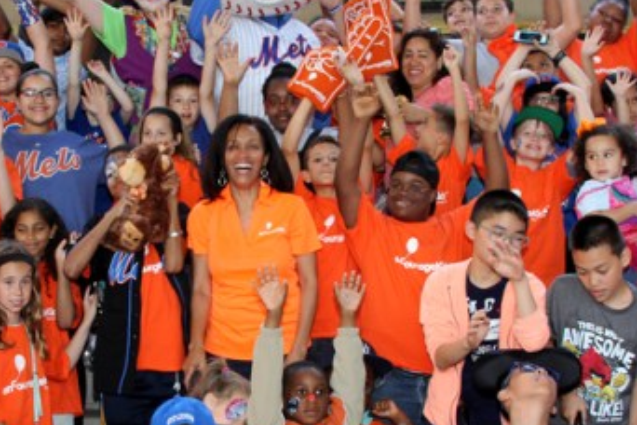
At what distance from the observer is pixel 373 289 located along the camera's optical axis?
6753 millimetres

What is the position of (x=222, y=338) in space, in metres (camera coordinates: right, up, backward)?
(-0.42, -0.55, -6.60)

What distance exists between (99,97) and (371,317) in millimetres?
2285

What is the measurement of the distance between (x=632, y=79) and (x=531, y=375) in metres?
3.95

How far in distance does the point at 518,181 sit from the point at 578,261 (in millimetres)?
1304

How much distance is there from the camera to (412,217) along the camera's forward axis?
689 centimetres

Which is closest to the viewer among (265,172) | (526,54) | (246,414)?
(246,414)

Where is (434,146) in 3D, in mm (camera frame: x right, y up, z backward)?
(591, 335, -7699)

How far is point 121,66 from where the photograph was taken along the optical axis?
8704 millimetres

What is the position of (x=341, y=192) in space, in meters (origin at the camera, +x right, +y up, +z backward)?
(0.11, 0.09, -6.84)

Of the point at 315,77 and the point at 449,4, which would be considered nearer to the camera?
the point at 315,77

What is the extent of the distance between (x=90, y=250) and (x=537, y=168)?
91.2 inches

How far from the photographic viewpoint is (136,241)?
6720 millimetres

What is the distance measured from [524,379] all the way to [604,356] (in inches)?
29.5

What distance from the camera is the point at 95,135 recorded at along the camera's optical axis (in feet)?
28.1

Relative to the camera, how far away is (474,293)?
6195mm

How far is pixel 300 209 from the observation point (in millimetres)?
6736

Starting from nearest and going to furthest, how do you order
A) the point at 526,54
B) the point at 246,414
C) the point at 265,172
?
the point at 246,414 < the point at 265,172 < the point at 526,54

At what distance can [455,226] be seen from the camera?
22.6 ft

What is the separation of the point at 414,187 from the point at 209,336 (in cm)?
115

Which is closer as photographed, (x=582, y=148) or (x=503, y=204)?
(x=503, y=204)

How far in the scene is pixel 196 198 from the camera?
7676 mm

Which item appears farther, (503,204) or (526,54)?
(526,54)
